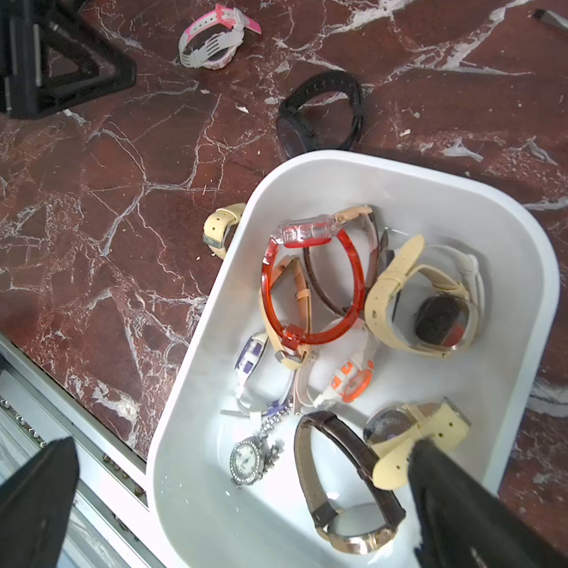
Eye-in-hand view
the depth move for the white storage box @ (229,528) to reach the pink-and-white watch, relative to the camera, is farther
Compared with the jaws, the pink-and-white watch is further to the left in the image.
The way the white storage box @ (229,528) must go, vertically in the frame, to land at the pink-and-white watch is up.
